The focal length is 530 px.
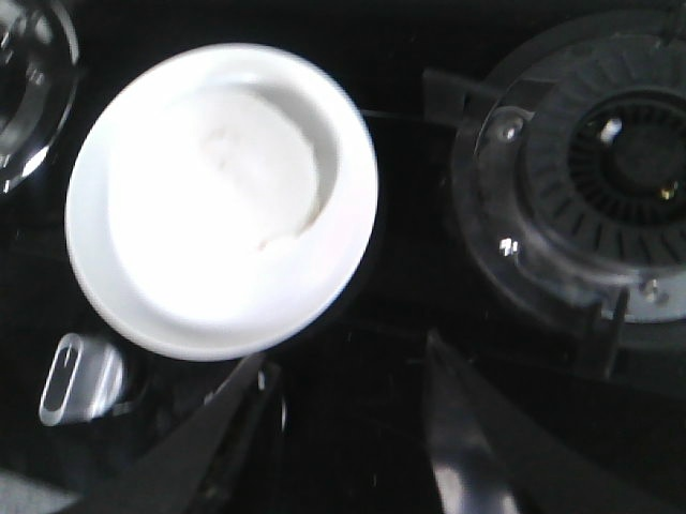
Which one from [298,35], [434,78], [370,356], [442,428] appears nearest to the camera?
[442,428]

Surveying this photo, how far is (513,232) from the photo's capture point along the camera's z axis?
0.276 m

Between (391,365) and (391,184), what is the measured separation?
101 mm

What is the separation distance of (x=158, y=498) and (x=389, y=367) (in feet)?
0.744

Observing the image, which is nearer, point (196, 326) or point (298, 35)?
point (196, 326)

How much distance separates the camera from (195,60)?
1.062 feet

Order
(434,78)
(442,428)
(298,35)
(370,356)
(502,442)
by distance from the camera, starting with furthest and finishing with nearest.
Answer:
(298,35)
(370,356)
(434,78)
(442,428)
(502,442)

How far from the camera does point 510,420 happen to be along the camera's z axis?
0.082 metres

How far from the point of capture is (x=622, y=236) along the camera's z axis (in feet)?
0.805

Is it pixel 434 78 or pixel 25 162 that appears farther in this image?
pixel 25 162

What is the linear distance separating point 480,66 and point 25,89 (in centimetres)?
28.7

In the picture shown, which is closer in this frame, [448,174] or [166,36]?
[448,174]

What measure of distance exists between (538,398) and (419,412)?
6.0 cm

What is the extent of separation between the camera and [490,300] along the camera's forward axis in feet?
0.920

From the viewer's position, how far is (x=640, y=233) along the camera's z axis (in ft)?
0.803

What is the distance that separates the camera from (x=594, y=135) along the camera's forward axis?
257 mm

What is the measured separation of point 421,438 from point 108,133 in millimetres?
254

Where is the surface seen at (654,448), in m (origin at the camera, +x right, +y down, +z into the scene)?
(0.150, 0.097, 0.254)

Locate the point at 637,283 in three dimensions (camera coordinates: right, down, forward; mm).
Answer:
(144, 19, 257)

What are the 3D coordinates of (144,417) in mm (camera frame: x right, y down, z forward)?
(-111, 98, 302)

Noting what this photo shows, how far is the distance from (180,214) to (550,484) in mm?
286

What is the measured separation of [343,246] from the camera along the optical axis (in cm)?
28.6

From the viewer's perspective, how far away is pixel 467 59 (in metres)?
0.306
